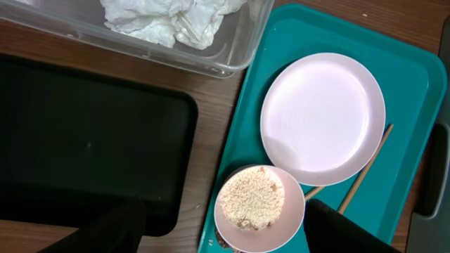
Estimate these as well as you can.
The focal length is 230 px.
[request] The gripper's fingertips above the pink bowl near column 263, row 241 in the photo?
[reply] yes
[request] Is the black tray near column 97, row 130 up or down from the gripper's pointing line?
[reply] down
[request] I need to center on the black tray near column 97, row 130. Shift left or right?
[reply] left
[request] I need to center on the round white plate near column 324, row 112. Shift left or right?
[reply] right
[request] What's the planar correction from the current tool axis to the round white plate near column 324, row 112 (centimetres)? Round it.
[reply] right by 14cm / down by 5cm
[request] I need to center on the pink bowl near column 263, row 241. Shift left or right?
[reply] right
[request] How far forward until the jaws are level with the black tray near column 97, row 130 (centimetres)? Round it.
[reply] 19cm
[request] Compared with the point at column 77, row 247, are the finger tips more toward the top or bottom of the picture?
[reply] top
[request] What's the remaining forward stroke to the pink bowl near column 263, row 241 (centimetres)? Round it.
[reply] 14cm
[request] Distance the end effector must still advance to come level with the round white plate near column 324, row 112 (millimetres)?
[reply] 238mm
